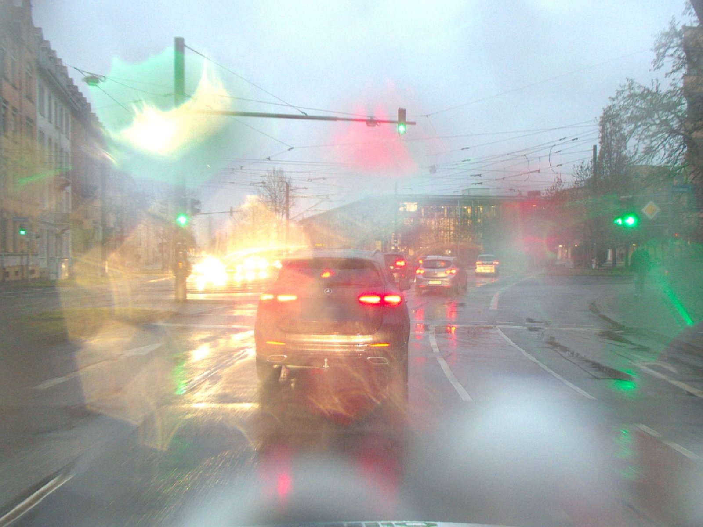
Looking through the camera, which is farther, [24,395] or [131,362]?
[131,362]

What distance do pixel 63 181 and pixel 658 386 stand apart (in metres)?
57.5

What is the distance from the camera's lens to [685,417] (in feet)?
23.0

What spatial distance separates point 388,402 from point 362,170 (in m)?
2.39

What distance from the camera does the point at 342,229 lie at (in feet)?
25.1

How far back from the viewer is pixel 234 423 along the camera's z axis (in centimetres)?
747

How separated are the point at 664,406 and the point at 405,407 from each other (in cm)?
279

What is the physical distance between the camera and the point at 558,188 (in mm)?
58487

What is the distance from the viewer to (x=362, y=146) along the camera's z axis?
7.68 meters

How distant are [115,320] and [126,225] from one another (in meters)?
38.7

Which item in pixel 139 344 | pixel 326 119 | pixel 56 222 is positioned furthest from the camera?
pixel 56 222

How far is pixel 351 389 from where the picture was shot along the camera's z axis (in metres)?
7.56

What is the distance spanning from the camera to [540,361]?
10910mm

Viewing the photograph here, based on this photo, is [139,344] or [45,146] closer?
[139,344]

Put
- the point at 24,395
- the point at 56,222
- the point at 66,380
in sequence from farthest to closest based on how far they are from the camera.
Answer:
the point at 56,222 > the point at 66,380 > the point at 24,395

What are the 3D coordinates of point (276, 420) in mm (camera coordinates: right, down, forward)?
(-795, 1582, 7509)

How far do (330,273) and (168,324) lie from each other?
29.4 ft

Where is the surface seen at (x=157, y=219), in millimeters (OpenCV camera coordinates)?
(-17554, -3759, 63966)

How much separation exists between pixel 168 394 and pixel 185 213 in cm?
1509

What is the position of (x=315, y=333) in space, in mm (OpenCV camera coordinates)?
(-383, 709, 7598)

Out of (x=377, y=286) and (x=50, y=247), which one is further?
(x=50, y=247)

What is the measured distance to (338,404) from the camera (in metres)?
7.59

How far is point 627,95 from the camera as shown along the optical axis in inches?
949
